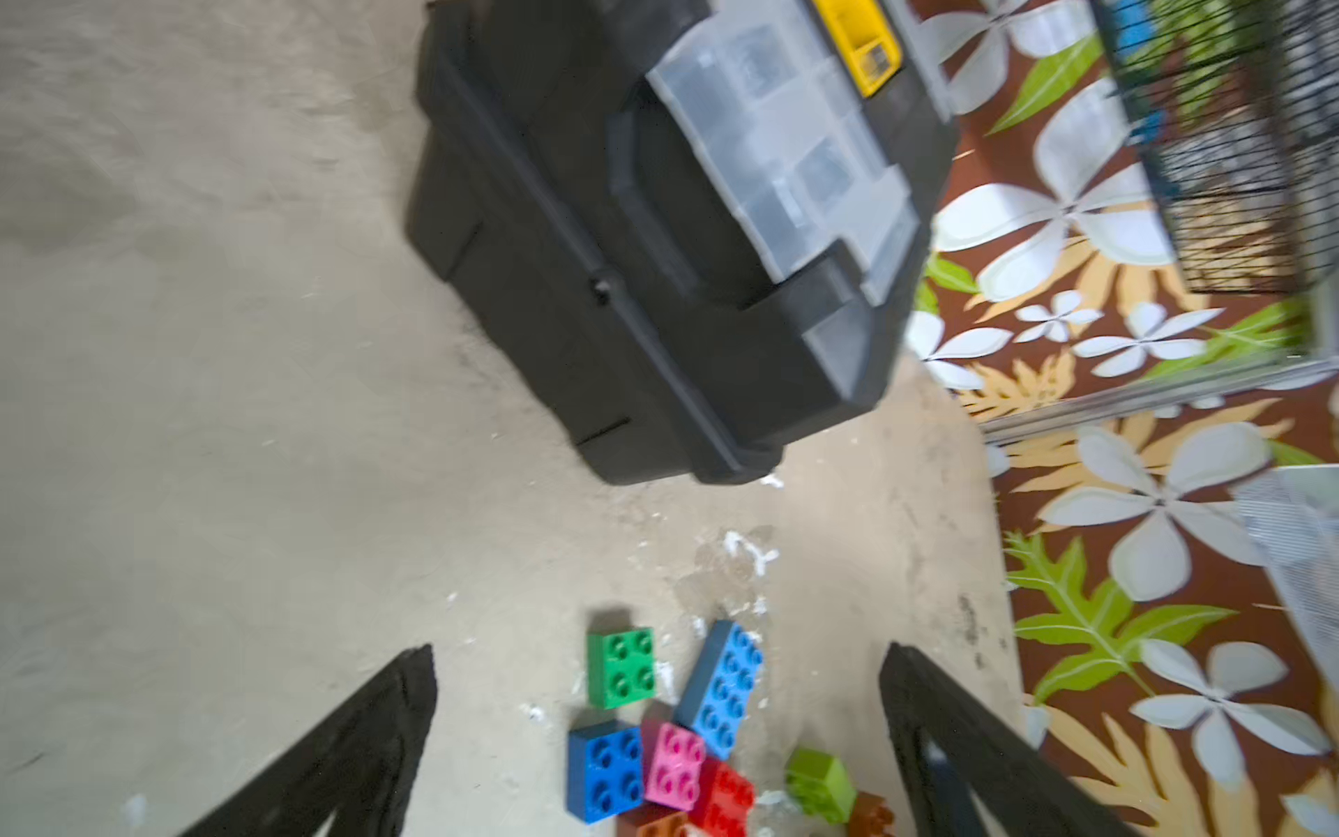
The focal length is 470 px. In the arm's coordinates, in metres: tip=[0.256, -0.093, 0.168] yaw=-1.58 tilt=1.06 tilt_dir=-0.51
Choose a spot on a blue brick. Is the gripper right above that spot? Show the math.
Blue brick: pixel (713, 704)
Where the gripper would land: (429, 650)
Offset right in the picture ≈ 0.155 m
Offset up in the picture ≈ -0.032 m
Picture right, in the arm's axes = (cos(yaw), sin(yaw)) = (cos(-1.58), sin(-1.58)) = (-0.009, -1.000)
Picture up, in the arm's axes = (-sin(yaw), cos(yaw)) = (1.000, -0.009)
Move = offset right · picture right + offset up · picture up = 0.155 · (-0.009, -1.000) + (-0.032) · (1.000, -0.009) = (-0.033, -0.155) m
Goal = tip + move = (0.256, -0.093) + (-0.033, -0.155) = (0.223, -0.248) m
Length of the move = √((-0.033)² + (-0.155)²) = 0.158 m
Lined up (within 0.02 m)? 0.158 ≥ 0.02, so no
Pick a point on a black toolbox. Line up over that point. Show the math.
Black toolbox: pixel (685, 358)
Where the gripper would land: (429, 650)
Offset right in the picture ≈ 0.042 m
Offset up in the picture ≈ 0.098 m
Picture right, in the arm's axes = (cos(yaw), sin(yaw)) = (cos(-1.58), sin(-1.58)) = (-0.009, -1.000)
Picture up, in the arm's axes = (-sin(yaw), cos(yaw)) = (1.000, -0.009)
Move = offset right · picture right + offset up · picture up = 0.042 · (-0.009, -1.000) + 0.098 · (1.000, -0.009) = (0.098, -0.043) m
Goal = tip + move = (0.256, -0.093) + (0.098, -0.043) = (0.354, -0.136) m
Length of the move = √(0.098² + (-0.043)²) = 0.107 m
Lined up already (within 0.02 m)? 0.107 ≥ 0.02, so no
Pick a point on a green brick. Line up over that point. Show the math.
Green brick: pixel (621, 655)
Where the gripper would land: (429, 650)
Offset right in the picture ≈ 0.089 m
Offset up in the picture ≈ -0.005 m
Picture right, in the arm's axes = (cos(yaw), sin(yaw)) = (cos(-1.58), sin(-1.58)) = (-0.009, -1.000)
Picture up, in the arm's axes = (-sin(yaw), cos(yaw)) = (1.000, -0.009)
Move = offset right · picture right + offset up · picture up = 0.089 · (-0.009, -1.000) + (-0.005) · (1.000, -0.009) = (-0.006, -0.089) m
Goal = tip + move = (0.256, -0.093) + (-0.006, -0.089) = (0.250, -0.182) m
Length of the move = √((-0.006)² + (-0.089)²) = 0.089 m
Lined up already (within 0.02 m)? 0.089 ≥ 0.02, so no
